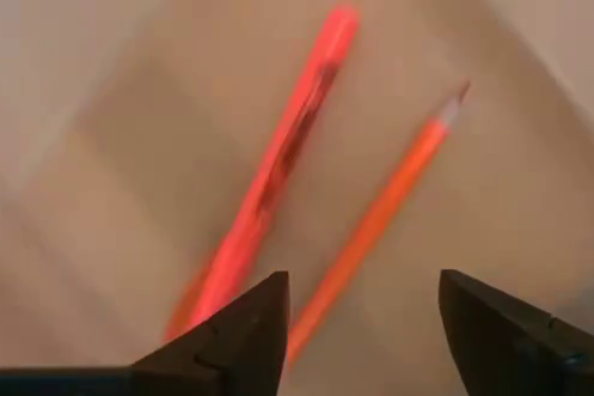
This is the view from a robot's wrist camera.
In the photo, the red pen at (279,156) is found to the left of the gripper.
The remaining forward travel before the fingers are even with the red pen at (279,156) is 3.1 centimetres.
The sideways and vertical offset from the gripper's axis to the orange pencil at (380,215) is 0.8 centimetres right and 1.0 centimetres up.
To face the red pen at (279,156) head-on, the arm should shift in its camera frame up.
